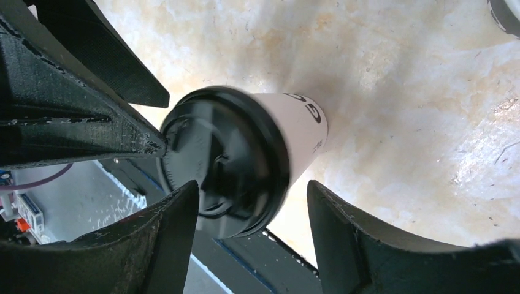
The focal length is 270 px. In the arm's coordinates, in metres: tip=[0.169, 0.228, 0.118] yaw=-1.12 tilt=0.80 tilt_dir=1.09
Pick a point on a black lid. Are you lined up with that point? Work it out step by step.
Black lid: pixel (226, 148)
Where the gripper would land if lowered vertically: (253, 185)
Error right in the picture ~ -0.005 m
Error up in the picture ~ 0.025 m
Picture right, in the arm's axes = (cos(yaw), sin(yaw)) = (cos(-1.12), sin(-1.12)) = (0.436, -0.900)
Picture up, in the arm's axes = (-sin(yaw), cos(yaw)) = (0.900, 0.436)
Move = error right * picture right + error up * picture up = -0.005 * (0.436, -0.900) + 0.025 * (0.900, 0.436) = (0.020, 0.015) m
Goal = tip + move = (0.169, 0.228) + (0.020, 0.015) = (0.189, 0.243) m
Length of the move = sqrt(0.020**2 + 0.015**2) = 0.025 m
Lined up (within 0.02 m)? 0.025 >= 0.02, so no
